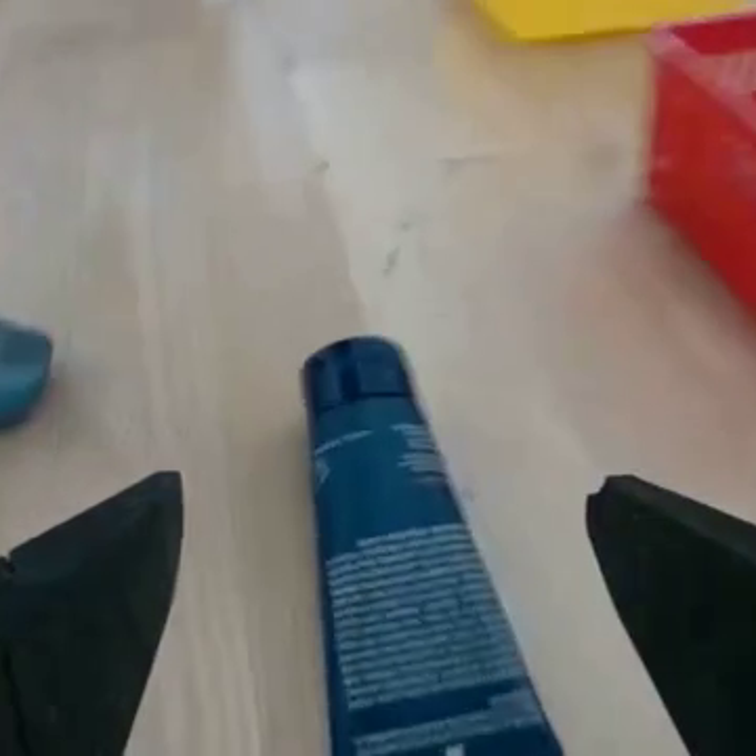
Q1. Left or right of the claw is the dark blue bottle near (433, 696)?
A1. Right

